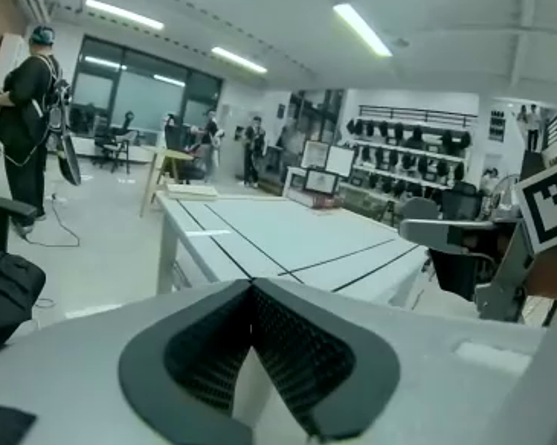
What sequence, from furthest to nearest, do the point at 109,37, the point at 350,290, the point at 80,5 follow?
the point at 109,37, the point at 80,5, the point at 350,290

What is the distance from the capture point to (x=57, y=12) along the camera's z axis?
1885 millimetres

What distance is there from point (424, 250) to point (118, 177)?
3.940 meters

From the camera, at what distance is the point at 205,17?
249.0cm

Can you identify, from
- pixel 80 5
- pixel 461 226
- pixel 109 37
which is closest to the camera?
pixel 461 226

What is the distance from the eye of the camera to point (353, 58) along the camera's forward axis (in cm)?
326.5

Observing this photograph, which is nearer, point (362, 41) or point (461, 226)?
point (461, 226)

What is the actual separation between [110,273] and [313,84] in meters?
4.967

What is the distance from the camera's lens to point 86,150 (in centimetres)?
344.6

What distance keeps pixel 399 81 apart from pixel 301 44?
1963 millimetres

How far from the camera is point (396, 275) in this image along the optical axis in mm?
515

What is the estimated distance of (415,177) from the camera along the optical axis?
331.9cm

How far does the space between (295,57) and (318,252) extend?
4567 mm

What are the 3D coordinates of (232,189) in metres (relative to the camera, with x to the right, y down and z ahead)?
(-0.883, -0.617, 4.369)

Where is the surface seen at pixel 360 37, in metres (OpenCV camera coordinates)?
(1.269, -2.538, 2.522)

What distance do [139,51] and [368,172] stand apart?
5126 millimetres

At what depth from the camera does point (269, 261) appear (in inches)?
17.55

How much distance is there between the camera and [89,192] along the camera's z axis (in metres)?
2.258

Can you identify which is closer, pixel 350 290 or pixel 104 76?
pixel 350 290

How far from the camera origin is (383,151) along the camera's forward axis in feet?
11.434

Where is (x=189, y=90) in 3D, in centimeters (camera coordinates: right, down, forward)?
(-191.4, -280.5, 417.7)

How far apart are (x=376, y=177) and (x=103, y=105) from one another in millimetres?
5448
